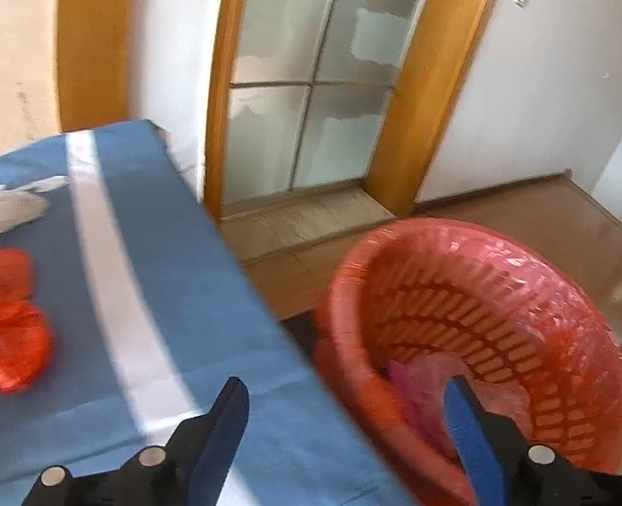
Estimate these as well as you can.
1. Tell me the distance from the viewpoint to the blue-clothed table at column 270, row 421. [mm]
159 millimeters
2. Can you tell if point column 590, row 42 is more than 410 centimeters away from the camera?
no
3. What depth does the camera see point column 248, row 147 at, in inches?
53.0 inches
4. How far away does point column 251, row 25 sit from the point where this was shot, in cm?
101.2 centimeters
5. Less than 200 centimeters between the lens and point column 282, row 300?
yes
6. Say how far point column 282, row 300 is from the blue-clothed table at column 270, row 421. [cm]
106.7 centimeters
